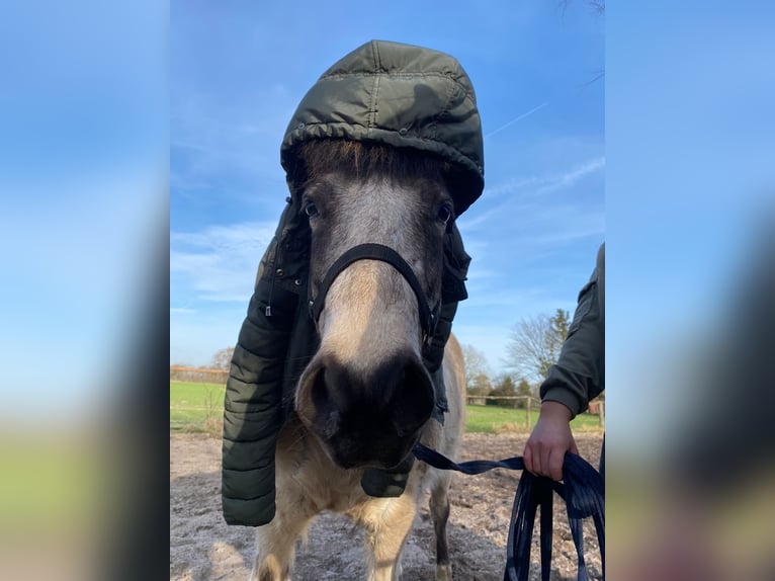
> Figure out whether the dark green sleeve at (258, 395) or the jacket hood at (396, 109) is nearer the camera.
jacket hood
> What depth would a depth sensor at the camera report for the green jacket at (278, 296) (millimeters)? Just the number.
1006
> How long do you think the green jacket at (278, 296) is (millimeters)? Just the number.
923
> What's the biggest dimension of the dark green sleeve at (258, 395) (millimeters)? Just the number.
599
